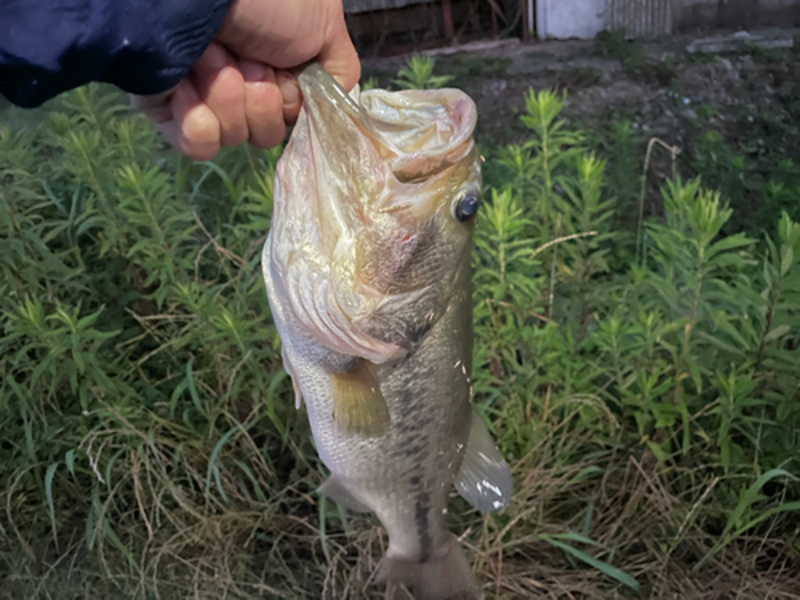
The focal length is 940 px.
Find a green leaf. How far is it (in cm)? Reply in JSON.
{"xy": [594, 562], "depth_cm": 121.4}
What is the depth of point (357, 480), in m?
0.948
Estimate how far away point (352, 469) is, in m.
0.938
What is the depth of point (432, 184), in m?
0.800
